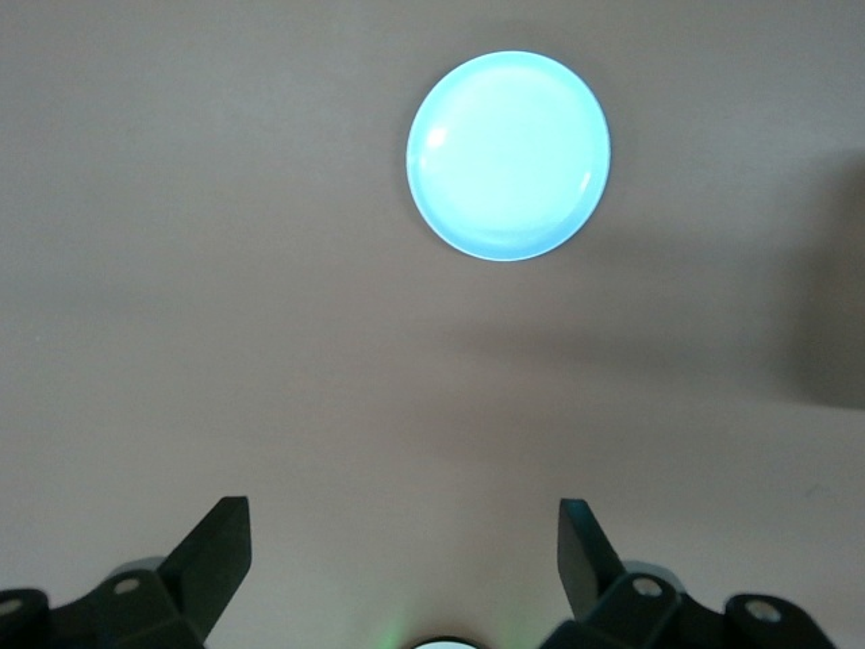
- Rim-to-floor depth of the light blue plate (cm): 1.0 centimeters
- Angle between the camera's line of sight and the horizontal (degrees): 74°
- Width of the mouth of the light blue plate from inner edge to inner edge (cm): 17.4 centimeters
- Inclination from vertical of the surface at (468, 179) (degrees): 89°
